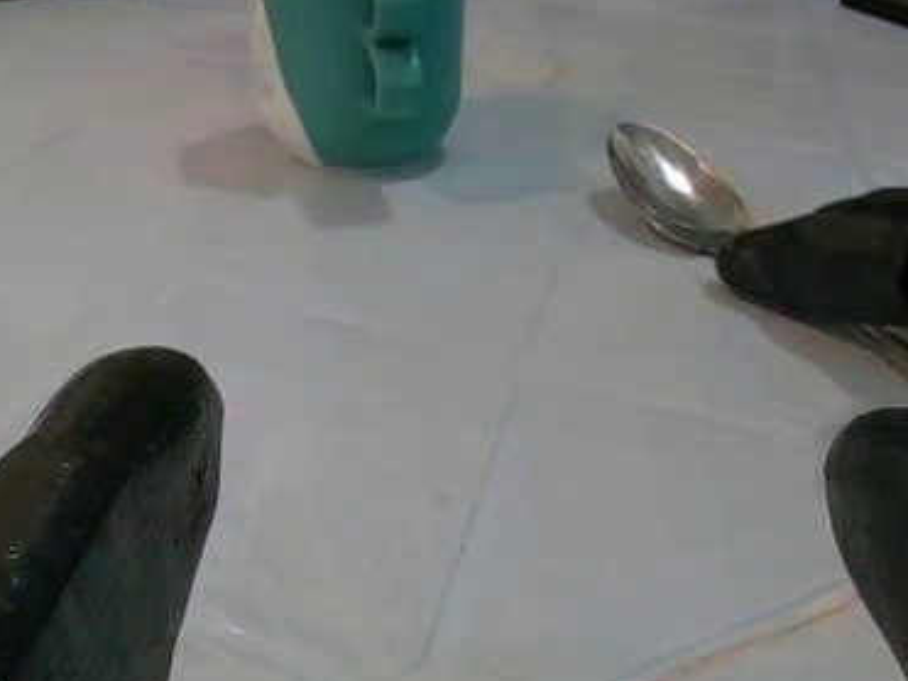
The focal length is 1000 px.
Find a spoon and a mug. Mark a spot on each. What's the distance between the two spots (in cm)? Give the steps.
Spoon: at (669, 182), depth ≈ 33.7 cm
Mug: at (370, 18), depth ≈ 32.8 cm
Gap in the image plane ≈ 11.3 cm
Depth gap = 33.7 − 32.8 = 0.9 cm
Straight-line distance = √(gap in the image plane² + depth gap²) = √(11.3² + 0.9²) = 11.3 cm
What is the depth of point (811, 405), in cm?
26.1
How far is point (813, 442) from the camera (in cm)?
24.7
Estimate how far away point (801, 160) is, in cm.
41.4
